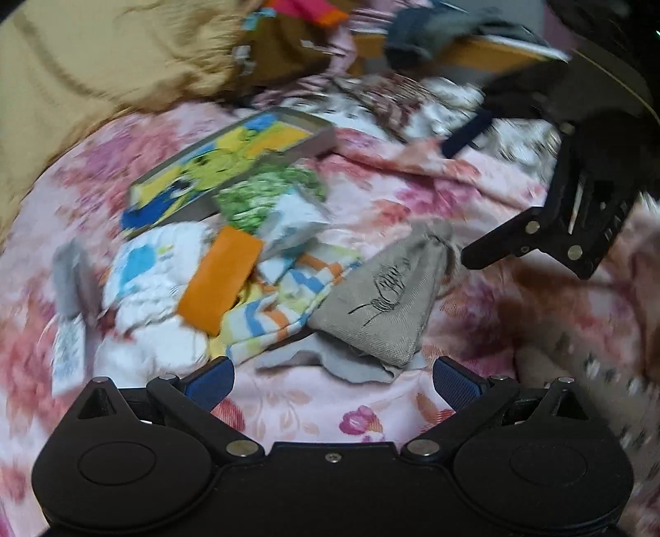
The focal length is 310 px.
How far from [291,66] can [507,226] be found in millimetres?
622

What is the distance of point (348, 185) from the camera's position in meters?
0.378

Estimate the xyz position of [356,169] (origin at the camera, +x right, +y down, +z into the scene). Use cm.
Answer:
(3.5, -17.4, 44.2)

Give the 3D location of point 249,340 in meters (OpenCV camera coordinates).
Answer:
(-0.062, 0.041, 0.220)

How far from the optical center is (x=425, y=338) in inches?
8.72

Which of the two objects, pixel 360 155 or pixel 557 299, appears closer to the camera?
pixel 557 299

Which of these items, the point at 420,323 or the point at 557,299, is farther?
the point at 557,299

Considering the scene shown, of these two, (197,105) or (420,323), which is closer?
(420,323)

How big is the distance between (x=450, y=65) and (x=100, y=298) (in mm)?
664

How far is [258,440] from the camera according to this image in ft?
0.600

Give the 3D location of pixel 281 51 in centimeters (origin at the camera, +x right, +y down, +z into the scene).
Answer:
(-11.4, -51.6, 53.3)

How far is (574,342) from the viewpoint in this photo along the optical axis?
0.189m

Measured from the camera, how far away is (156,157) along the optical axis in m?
0.575

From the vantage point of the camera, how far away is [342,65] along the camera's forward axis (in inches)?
22.29

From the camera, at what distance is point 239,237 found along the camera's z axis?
0.853ft

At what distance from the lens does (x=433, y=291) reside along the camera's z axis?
0.706ft

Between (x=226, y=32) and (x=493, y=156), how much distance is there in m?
0.753

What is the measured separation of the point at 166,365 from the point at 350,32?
0.744 meters

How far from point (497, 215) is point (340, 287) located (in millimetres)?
210

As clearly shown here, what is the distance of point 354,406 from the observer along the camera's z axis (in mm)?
180

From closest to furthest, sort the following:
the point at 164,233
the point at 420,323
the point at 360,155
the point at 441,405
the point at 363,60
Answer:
the point at 441,405 → the point at 420,323 → the point at 164,233 → the point at 360,155 → the point at 363,60

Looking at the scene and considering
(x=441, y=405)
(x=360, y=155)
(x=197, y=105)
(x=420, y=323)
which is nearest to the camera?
(x=441, y=405)

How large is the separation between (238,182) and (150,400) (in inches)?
13.79
